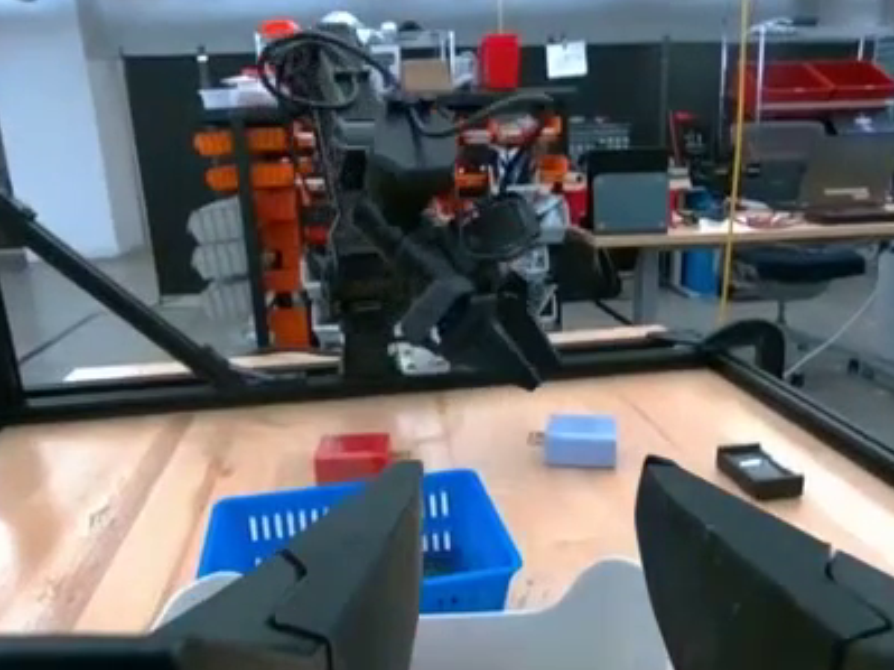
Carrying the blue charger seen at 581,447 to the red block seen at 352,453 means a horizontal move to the left in the frame.
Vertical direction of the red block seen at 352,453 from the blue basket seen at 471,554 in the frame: up
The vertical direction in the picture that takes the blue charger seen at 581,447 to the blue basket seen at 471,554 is down.
